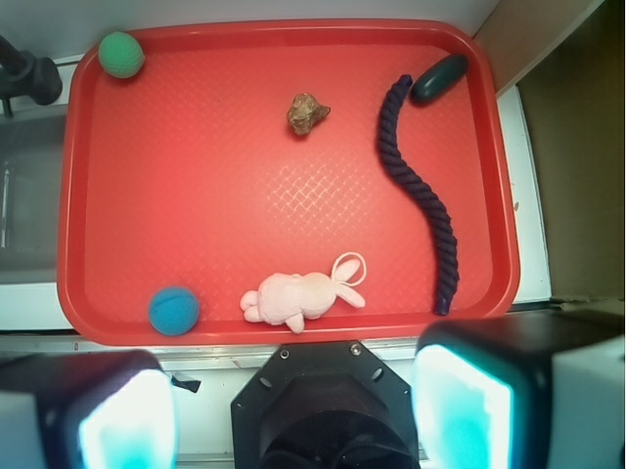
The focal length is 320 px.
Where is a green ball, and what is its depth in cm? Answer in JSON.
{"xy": [121, 54], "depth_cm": 28.6}
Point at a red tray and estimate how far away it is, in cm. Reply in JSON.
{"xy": [72, 195], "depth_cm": 28.5}
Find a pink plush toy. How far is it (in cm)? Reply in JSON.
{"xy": [298, 298], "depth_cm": 25.5}
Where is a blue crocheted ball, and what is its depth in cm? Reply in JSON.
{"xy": [174, 310], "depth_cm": 25.3}
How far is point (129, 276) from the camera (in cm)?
28.7
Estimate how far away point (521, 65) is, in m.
0.261
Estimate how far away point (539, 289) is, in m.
0.302
